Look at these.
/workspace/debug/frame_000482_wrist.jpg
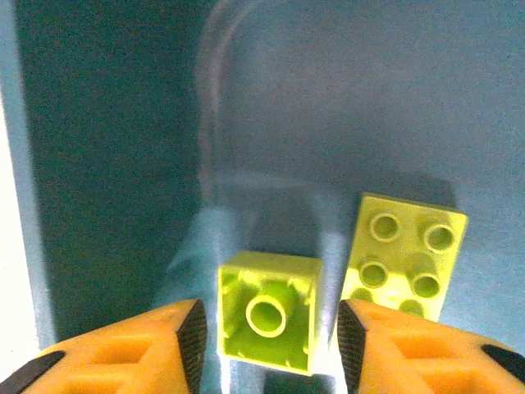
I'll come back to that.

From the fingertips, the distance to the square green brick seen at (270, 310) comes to 10 mm.
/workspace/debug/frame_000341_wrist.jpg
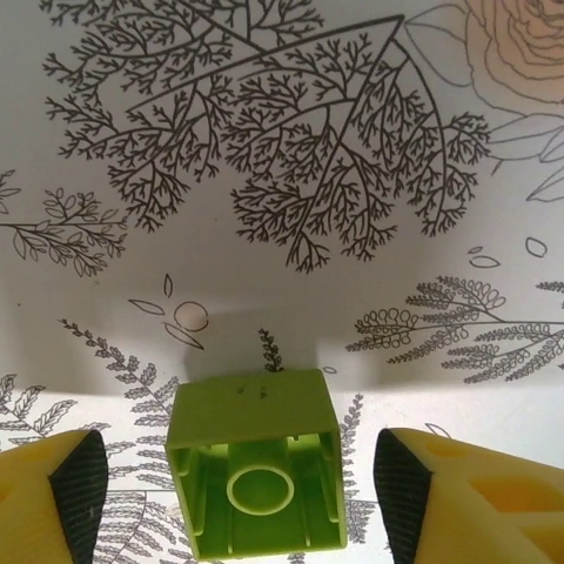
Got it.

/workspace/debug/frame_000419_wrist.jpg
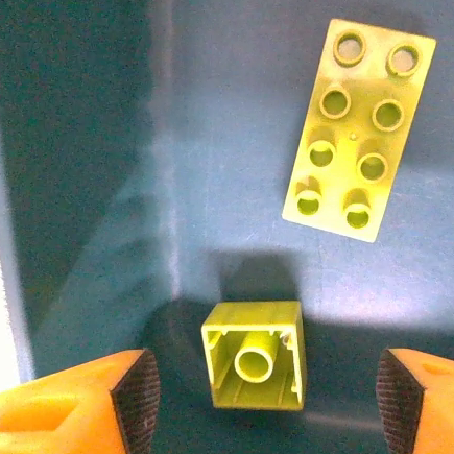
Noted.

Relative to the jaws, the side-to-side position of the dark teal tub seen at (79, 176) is 51 mm to the left.
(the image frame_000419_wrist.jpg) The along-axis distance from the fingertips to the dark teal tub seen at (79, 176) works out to 36 mm.
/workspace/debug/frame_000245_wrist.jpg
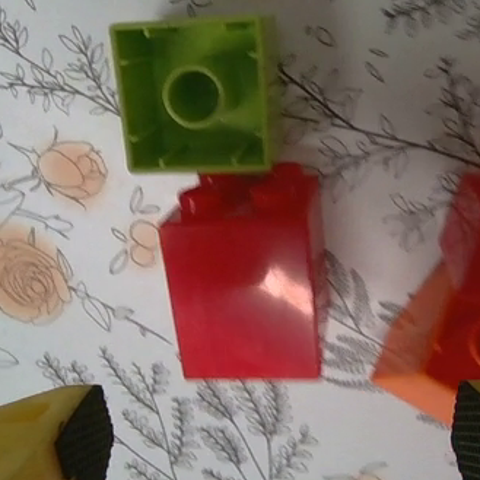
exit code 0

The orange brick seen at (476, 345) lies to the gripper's right.
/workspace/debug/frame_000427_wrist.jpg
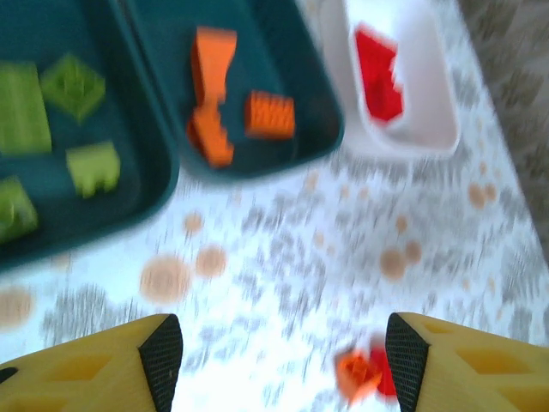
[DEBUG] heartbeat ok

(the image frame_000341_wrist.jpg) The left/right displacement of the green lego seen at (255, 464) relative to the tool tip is 3 mm to the right.
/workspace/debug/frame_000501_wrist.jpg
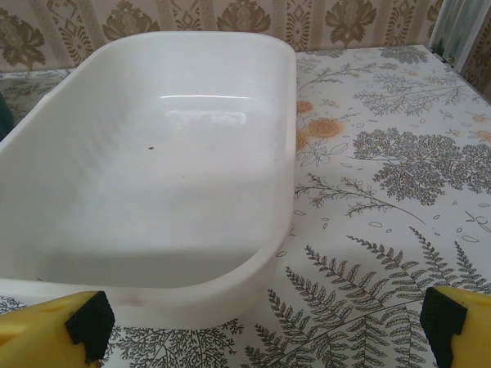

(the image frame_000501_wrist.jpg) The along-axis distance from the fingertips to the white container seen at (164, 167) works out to 165 mm.
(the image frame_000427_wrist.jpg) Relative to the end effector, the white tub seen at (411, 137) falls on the right.
